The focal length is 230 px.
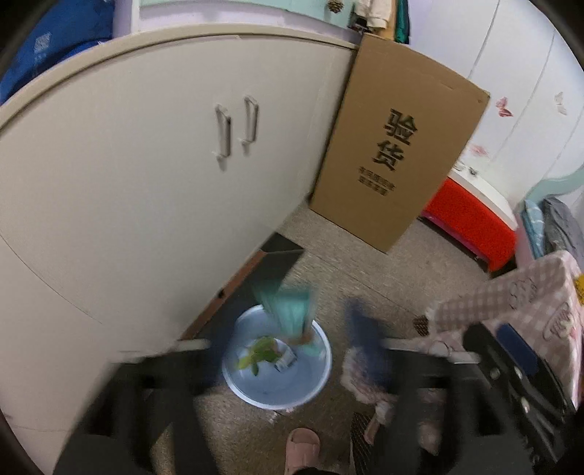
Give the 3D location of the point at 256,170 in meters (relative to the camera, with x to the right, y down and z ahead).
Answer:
(-0.087, -0.174, 0.501)

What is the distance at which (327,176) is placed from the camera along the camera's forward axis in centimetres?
89.3

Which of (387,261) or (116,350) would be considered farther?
(387,261)

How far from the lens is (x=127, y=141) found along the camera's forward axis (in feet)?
0.60

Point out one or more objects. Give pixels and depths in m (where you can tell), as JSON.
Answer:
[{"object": "bin", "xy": [318, 387], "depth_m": 0.408}, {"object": "teal wrapper", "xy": [292, 311]}]

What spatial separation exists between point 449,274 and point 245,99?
1.21m

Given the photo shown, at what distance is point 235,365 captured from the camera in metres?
0.57

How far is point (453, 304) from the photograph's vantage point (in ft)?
1.24

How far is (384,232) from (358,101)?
0.55 metres

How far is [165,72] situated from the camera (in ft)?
0.55

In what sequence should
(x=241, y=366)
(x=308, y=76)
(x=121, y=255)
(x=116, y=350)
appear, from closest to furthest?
(x=121, y=255) → (x=116, y=350) → (x=308, y=76) → (x=241, y=366)

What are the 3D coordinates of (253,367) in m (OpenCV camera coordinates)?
(-0.120, 0.362, 0.585)

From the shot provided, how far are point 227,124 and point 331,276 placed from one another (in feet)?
2.32

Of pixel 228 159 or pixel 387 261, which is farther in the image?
pixel 387 261

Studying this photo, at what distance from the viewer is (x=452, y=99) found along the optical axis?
43.2cm

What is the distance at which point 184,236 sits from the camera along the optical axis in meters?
0.39

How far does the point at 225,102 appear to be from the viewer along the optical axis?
28.5 centimetres

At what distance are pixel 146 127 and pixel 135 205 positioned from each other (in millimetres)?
107
